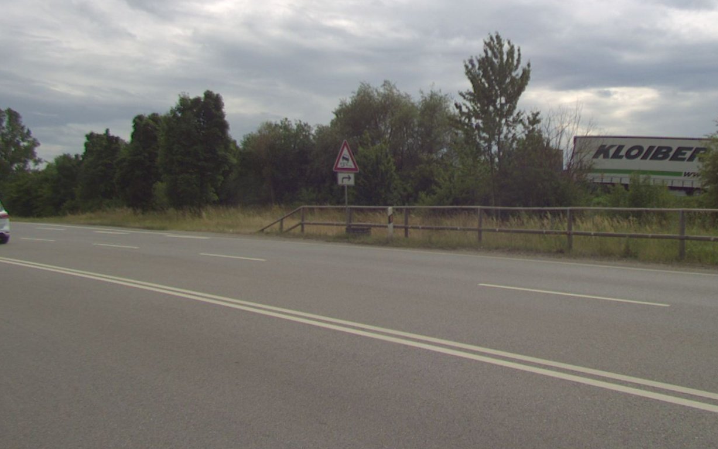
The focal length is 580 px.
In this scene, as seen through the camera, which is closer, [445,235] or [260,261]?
[260,261]

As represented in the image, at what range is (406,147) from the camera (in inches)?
1711

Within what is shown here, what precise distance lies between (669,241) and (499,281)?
578 cm

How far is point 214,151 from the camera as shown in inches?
1541

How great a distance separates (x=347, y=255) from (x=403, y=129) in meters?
29.1

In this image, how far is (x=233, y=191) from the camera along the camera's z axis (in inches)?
2127

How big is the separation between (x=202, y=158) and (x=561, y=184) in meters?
23.8

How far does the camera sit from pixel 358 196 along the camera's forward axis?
37813 millimetres

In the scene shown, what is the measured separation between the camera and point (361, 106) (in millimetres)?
46087

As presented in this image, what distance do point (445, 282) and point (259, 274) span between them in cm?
392

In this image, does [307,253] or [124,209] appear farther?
[124,209]

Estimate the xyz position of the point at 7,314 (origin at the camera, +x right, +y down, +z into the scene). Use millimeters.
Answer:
(-4510, 1114, 8182)

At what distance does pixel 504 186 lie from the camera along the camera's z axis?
2715cm

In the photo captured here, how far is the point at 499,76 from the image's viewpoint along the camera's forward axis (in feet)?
86.0

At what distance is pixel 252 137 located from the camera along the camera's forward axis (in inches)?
2098

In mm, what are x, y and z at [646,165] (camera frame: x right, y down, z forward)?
(19084, -3797, 36824)

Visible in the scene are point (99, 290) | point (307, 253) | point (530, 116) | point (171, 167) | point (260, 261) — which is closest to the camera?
point (99, 290)

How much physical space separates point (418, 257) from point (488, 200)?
20762mm

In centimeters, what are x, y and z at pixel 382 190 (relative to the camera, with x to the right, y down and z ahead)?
(152, -207, 3625)

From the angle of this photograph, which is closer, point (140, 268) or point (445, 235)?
point (140, 268)

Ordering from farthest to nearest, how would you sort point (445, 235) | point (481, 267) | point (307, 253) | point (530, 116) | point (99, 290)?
1. point (530, 116)
2. point (445, 235)
3. point (307, 253)
4. point (481, 267)
5. point (99, 290)

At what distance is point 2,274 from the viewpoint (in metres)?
12.9

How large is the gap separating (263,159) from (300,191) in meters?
3.89
